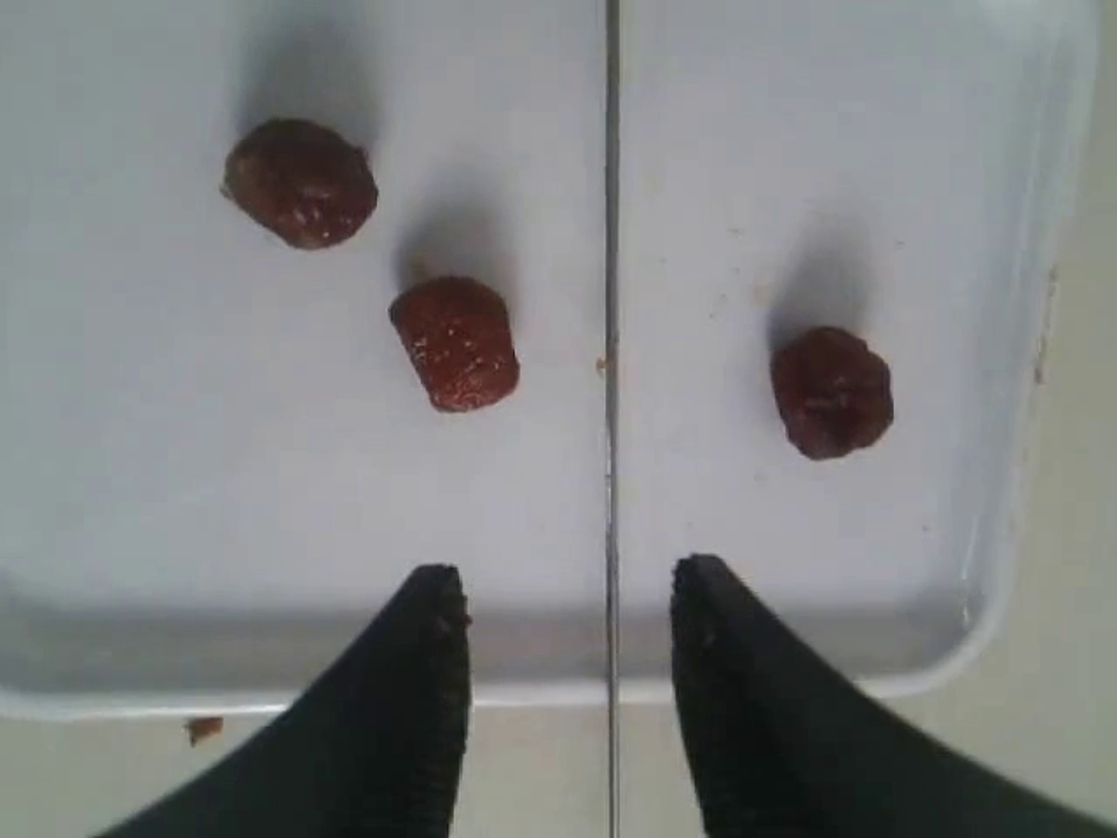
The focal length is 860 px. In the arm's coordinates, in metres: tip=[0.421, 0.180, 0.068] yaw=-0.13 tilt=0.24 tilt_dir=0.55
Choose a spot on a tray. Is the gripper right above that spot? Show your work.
Tray: pixel (847, 164)
Spot straight below the gripper: (488, 457)
Gap right in the picture ≈ 0.088 m
Gap up in the picture ≈ 0.069 m
Picture right, in the arm's axes = (cos(yaw), sin(yaw)) = (cos(-0.13), sin(-0.13)) = (0.992, -0.130)
Picture up, in the arm's axes = (-sin(yaw), cos(yaw)) = (0.130, 0.992)
Move = gap right * picture right + gap up * picture up = 0.088 * (0.992, -0.130) + 0.069 * (0.130, 0.992) = (0.096, 0.057) m
New position = tip + move = (0.421, 0.180) + (0.096, 0.057) = (0.517, 0.237) m
Distance to move = sqrt(0.096^2 + 0.057^2) = 0.112 m
Lined up (within 0.02 m)? 0.112 >= 0.02, so no
